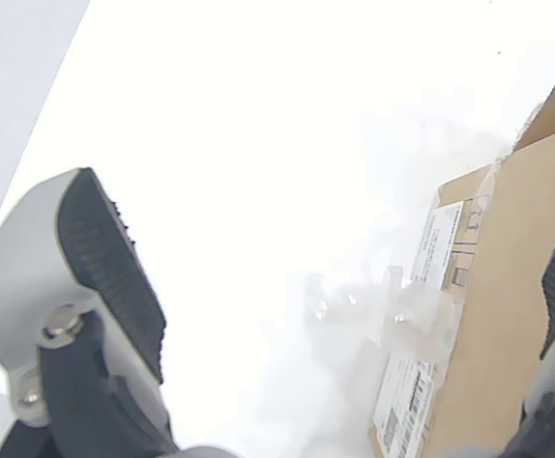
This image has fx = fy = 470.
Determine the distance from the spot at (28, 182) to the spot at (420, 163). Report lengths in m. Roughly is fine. Around 0.36 metres.
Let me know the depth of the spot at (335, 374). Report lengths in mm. Around 427 millimetres.
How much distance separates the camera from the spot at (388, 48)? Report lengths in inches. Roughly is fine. Around 17 inches.
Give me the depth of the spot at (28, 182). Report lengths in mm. Around 444 millimetres.
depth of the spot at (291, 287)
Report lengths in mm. Around 432 millimetres.
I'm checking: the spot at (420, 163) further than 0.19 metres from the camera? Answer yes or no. Yes.
